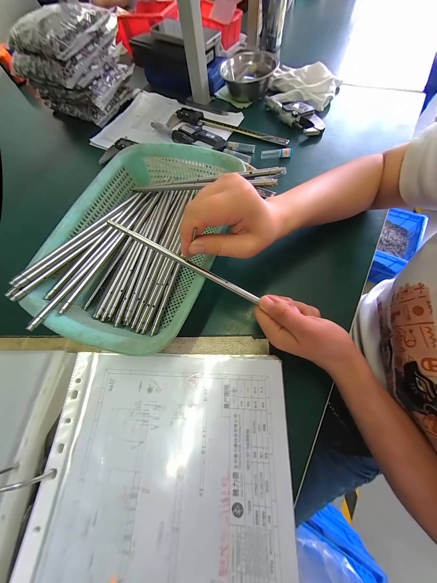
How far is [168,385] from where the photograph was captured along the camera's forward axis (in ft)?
0.689

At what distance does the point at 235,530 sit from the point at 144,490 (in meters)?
0.087

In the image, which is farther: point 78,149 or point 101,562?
point 78,149

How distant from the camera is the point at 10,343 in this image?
271 millimetres

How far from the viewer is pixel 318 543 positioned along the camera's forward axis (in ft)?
1.417

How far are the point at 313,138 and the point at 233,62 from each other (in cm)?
26.0

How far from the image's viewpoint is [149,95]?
47.1cm

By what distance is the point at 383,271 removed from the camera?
848 millimetres

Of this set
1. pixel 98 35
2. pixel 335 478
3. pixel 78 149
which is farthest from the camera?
pixel 78 149

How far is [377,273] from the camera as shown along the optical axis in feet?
2.823

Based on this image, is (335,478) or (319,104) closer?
(335,478)

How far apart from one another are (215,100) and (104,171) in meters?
0.358

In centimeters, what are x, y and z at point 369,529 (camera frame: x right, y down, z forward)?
(59.8, 94.4, 74.8)

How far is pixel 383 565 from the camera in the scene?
671 mm

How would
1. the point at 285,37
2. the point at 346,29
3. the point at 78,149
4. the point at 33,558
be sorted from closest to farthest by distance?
the point at 33,558, the point at 78,149, the point at 285,37, the point at 346,29

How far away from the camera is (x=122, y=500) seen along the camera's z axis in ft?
0.582

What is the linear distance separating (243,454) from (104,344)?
17.2 cm

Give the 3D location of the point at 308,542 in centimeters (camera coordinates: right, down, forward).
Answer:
(20.5, 57.1, 42.8)

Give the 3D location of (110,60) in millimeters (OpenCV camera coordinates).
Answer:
(-239, -511, 416)

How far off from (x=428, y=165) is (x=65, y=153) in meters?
0.783

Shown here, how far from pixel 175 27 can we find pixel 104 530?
34.28 inches

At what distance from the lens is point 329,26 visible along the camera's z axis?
0.853m

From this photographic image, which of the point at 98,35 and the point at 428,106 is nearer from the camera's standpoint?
the point at 98,35
